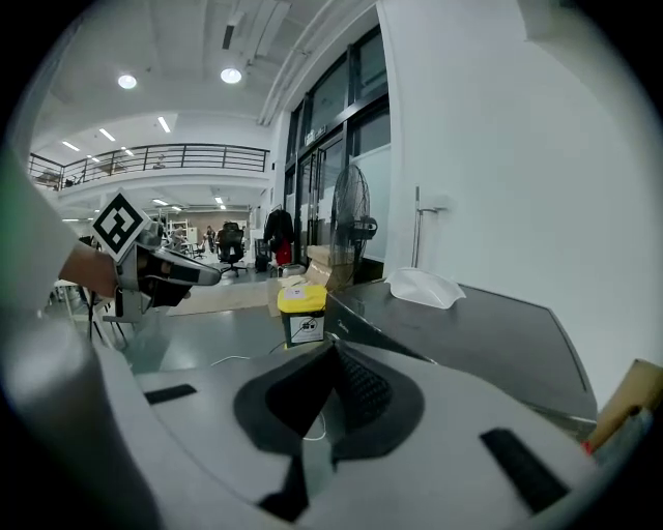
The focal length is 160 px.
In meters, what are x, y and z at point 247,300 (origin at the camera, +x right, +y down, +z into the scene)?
(-1.285, 0.531, 2.085)

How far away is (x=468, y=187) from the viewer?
0.63m

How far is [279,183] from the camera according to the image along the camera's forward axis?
148.75 inches

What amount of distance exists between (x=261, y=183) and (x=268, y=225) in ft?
8.10

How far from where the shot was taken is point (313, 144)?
2.37 m

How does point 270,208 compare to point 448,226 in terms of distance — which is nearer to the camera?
point 448,226

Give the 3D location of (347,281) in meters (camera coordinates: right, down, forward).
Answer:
(0.132, 0.169, 1.585)

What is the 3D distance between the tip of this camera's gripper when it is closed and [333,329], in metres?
0.33

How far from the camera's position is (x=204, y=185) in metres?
3.81

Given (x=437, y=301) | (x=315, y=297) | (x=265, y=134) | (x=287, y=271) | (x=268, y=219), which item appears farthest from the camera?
(x=265, y=134)

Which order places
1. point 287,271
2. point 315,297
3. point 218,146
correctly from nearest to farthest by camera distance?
point 315,297, point 287,271, point 218,146

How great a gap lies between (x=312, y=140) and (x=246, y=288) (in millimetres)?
2927

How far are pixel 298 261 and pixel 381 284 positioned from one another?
3139 mm

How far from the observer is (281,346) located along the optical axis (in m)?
1.27

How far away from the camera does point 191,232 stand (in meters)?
5.48

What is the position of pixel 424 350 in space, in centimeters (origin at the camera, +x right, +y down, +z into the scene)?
(13.8, 13.2, 20.3)

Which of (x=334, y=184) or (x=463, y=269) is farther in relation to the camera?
(x=334, y=184)

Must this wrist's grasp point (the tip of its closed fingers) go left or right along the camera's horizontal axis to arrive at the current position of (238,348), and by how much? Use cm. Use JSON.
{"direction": "left", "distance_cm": 84.7}

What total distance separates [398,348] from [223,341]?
163.2 centimetres

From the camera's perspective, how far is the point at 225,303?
1.91 m

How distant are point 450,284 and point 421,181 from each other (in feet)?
2.70

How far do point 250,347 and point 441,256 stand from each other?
5.393 feet

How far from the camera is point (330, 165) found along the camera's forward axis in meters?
2.21

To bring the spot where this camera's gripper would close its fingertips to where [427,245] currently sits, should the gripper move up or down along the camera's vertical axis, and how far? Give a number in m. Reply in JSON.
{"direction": "up", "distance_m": 0.169}

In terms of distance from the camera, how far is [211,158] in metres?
3.52

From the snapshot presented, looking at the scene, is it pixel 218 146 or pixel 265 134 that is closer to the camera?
pixel 218 146

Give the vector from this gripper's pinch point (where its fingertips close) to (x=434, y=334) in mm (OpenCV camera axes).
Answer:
(186, 73, 131)
